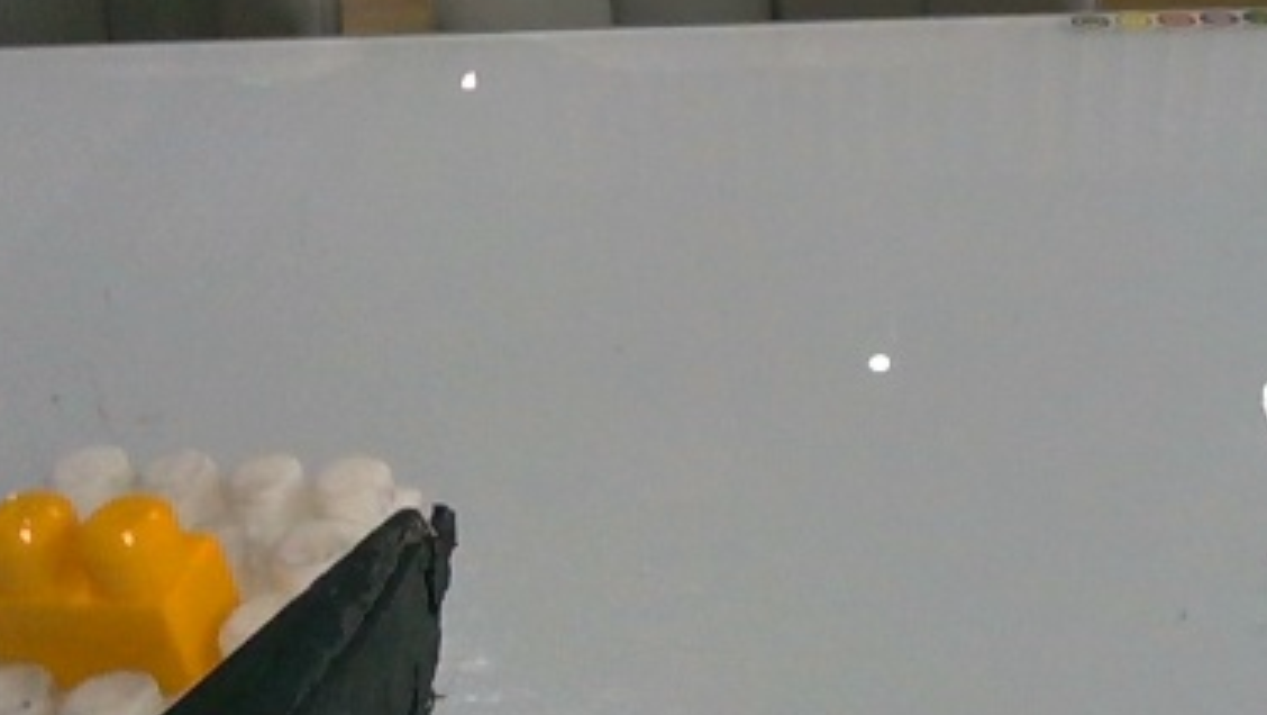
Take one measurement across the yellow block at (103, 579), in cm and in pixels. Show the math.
True span ≈ 5.0 cm
Opposite edges: (97, 675), (108, 503)
Span in the image = √((108 - 97)² + (675 - 503)²) = 172 px
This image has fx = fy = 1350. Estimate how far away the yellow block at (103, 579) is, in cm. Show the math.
Depth = focal length · true span / span in the image = 1350 · 5.0 / 172 = 39.2 cm
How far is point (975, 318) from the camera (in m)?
0.598
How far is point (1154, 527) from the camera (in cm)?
47.8
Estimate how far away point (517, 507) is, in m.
0.490
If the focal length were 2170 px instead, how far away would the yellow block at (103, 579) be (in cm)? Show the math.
Depth = focal length · true span / span in the image = 2170 · 5.0 / 172 = 63.1 cm
